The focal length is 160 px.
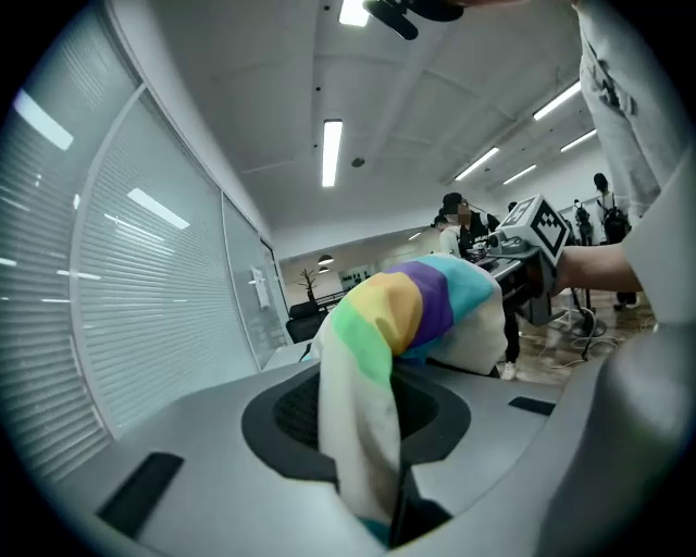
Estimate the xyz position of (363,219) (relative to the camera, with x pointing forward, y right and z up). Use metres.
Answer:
(3.678, 0.310, 1.381)

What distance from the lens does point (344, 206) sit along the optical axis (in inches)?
141.64

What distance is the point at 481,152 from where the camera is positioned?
9.706 feet

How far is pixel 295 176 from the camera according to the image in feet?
9.200

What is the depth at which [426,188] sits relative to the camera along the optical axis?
4.158m

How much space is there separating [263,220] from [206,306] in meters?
2.379

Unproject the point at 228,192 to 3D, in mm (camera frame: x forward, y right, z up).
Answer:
(1317, -1218, 871)

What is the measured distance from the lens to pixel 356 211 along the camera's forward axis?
11.987 ft

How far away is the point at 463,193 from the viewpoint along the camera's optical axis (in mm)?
4464

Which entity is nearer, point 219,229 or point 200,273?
point 200,273

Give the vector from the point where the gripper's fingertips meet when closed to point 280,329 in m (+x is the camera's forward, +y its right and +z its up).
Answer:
(1.930, -0.943, -0.619)

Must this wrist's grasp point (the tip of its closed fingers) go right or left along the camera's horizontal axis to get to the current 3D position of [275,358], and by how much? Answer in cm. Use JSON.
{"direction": "left", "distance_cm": 69.2}

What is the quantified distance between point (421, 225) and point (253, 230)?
385.6 cm

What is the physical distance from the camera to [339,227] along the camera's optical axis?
3.526 metres

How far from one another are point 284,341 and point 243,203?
6.062ft

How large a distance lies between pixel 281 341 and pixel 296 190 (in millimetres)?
3003

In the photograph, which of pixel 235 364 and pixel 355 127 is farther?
pixel 355 127

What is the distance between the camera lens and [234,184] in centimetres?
148.8

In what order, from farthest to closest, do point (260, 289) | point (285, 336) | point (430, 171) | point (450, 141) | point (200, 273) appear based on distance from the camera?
1. point (430, 171)
2. point (450, 141)
3. point (285, 336)
4. point (260, 289)
5. point (200, 273)

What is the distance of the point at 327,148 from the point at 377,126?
1.483 metres

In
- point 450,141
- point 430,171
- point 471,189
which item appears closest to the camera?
point 450,141

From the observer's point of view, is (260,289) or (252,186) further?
(252,186)

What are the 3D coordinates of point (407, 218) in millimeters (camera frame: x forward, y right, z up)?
(3954, 1457, 1555)

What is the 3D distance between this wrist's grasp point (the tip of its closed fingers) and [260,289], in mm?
1903

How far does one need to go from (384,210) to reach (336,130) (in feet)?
8.712

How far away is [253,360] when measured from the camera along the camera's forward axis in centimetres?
107.5

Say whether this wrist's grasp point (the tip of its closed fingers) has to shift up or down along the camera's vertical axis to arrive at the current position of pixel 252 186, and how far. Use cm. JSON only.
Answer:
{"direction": "up", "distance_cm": 157.4}
